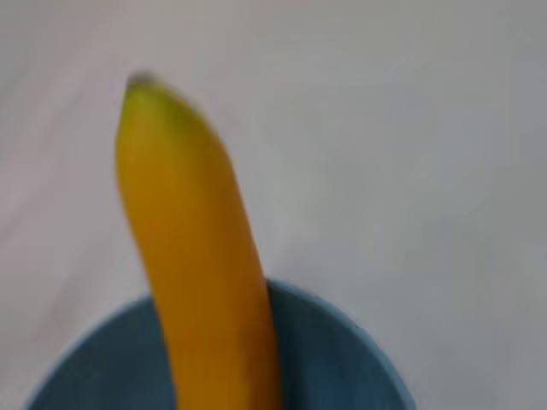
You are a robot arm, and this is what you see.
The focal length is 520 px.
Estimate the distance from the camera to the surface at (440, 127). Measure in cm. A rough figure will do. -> 31
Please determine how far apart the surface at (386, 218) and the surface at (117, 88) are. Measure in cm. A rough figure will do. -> 24
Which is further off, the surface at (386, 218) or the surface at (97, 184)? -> surface at (97, 184)
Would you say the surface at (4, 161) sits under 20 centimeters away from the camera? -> no
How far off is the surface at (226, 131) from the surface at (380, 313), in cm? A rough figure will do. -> 17
